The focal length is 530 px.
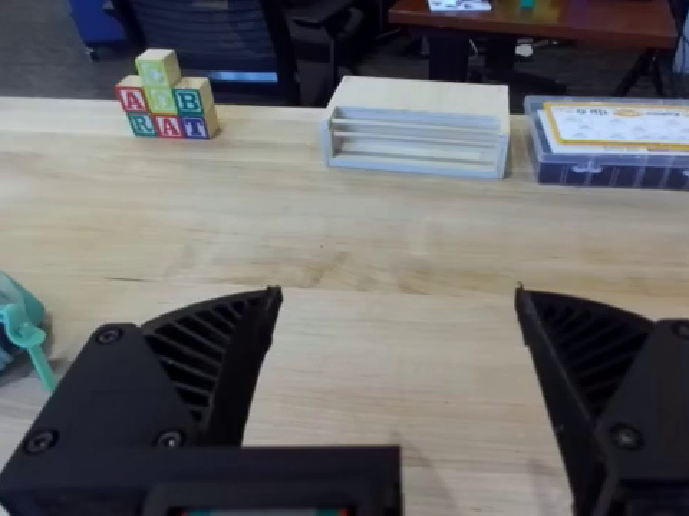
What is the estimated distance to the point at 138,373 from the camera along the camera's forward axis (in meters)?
0.133

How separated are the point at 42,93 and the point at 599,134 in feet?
9.146

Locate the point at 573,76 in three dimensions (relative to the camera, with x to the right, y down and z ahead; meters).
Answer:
(1.144, -0.910, 2.520)

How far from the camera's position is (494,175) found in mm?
510

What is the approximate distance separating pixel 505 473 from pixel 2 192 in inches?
20.41

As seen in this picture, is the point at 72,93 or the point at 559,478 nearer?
the point at 559,478

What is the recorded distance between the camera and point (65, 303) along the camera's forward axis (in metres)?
0.415

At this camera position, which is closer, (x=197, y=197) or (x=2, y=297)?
(x=2, y=297)

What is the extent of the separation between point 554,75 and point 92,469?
2.847 metres

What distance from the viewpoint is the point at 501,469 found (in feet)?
0.951

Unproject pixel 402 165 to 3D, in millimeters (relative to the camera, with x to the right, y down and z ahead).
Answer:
(59, -94, 526)

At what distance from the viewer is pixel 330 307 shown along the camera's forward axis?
1.289 feet

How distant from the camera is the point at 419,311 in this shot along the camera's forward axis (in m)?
0.385

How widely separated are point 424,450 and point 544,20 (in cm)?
123.4

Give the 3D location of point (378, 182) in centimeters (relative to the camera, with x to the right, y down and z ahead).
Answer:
(3.4, -7.5, 51.7)

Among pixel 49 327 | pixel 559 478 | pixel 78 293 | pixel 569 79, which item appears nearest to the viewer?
pixel 559 478

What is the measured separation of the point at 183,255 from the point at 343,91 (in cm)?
24.7

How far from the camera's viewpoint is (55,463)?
0.109 meters

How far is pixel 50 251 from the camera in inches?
18.23

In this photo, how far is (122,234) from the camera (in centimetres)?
47.5

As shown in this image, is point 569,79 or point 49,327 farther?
point 569,79

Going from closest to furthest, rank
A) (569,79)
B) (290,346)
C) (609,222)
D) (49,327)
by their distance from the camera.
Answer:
(290,346), (49,327), (609,222), (569,79)

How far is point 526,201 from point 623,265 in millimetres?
110
